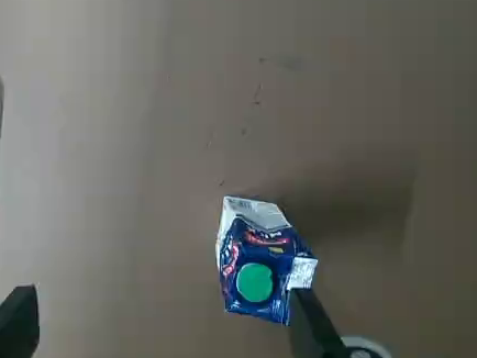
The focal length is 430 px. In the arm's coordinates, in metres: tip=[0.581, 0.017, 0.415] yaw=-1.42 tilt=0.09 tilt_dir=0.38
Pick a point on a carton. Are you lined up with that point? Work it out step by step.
Carton: at (262, 264)
Going straight down, the gripper lands at: (192, 176)
Gap right in the picture ≈ 0.066 m
Gap up in the picture ≈ -0.060 m
Picture right, in the arm's axes = (cos(yaw), sin(yaw)) = (cos(-1.42), sin(-1.42)) = (0.150, -0.989)
Picture up, in the arm's axes = (-sin(yaw), cos(yaw)) = (0.989, 0.150)
Move = gap right × picture right + gap up × picture up = 0.066 × (0.150, -0.989) + (-0.060) × (0.989, 0.150) = (-0.049, -0.074) m
Goal = tip + move = (0.581, 0.017) + (-0.049, -0.074) = (0.532, -0.057) m
Length of the move = √((-0.049)² + (-0.074)²) = 0.089 m
Lined up (within 0.02 m)? 0.089 ≥ 0.02, so no
